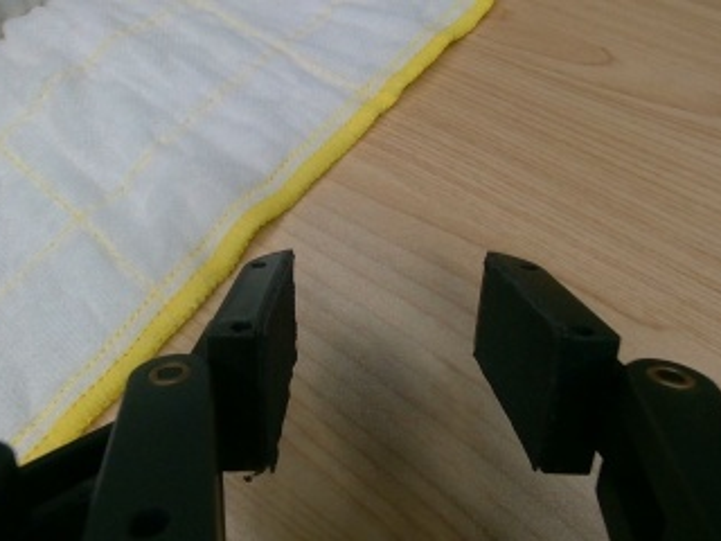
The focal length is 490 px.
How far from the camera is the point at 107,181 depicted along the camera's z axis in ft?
0.476

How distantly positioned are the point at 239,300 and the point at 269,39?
13.4 cm

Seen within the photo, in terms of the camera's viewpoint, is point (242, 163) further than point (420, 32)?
No

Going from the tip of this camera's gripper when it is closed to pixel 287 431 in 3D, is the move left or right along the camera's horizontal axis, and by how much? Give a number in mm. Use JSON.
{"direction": "left", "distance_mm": 21}

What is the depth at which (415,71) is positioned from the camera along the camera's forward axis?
0.169 m

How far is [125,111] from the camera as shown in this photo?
0.158 metres

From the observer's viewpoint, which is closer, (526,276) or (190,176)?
(526,276)

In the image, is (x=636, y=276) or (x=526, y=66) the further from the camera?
(x=526, y=66)

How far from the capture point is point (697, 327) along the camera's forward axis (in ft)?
0.432

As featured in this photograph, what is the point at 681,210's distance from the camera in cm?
14.9

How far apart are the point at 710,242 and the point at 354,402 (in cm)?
11.3

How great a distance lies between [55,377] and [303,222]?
0.250 ft

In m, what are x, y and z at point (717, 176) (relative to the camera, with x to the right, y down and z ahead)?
(0.111, -0.029, 0.156)

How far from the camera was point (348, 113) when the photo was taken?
0.160 meters

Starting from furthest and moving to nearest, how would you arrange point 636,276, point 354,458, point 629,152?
point 629,152
point 636,276
point 354,458

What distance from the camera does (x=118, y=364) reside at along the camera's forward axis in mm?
120

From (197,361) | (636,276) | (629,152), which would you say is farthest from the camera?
(629,152)

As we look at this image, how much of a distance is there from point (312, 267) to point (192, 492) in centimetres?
9.0

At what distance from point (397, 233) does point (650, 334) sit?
0.071 meters

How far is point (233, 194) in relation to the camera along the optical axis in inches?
5.63

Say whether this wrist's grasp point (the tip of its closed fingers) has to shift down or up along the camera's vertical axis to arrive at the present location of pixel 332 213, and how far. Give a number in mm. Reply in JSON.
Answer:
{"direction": "up", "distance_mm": 23}

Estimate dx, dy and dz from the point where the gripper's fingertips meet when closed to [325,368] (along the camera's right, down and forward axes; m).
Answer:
(-0.013, 0.018, 0.010)

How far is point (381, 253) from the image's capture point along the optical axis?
13.9cm

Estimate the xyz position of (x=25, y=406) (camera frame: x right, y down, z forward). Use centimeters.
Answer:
(-8.1, 3.3, 11.5)

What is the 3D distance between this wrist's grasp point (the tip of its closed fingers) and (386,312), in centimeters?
1.9

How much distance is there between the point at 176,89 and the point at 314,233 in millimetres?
74

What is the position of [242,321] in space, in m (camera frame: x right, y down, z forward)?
(-0.018, 0.008, 0.075)
